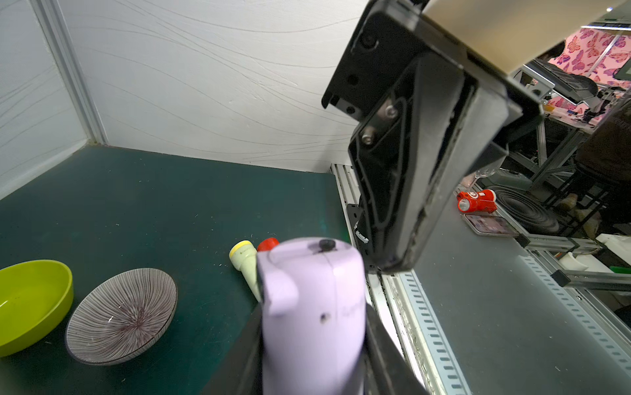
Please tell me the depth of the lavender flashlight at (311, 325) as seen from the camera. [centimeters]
6.9
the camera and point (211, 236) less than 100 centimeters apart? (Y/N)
Y
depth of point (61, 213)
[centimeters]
43.5
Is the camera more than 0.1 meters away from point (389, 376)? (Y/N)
N
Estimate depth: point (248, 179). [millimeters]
625
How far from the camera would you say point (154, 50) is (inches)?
22.2
